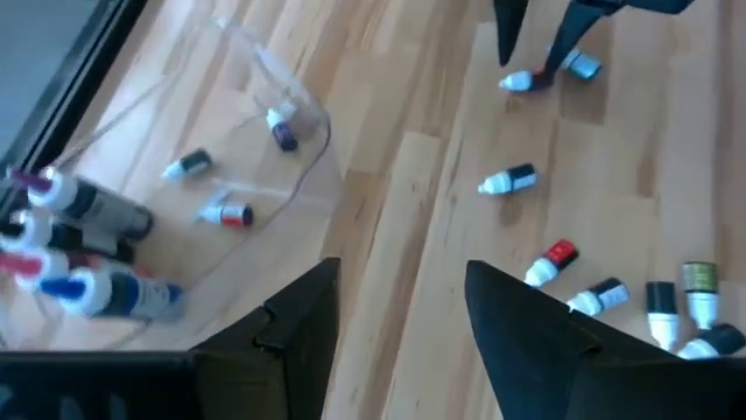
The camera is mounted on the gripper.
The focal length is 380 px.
### Turn the image a quarter turn counterclockwise. Which of the white cap at pixel (516, 83) or the red-labelled dropper bottle at pixel (563, 254) would then be further left?
the white cap

### If grasping right here misses the red-labelled dropper bottle at pixel (563, 254), was the gripper too far to the right or left in the camera view?
left

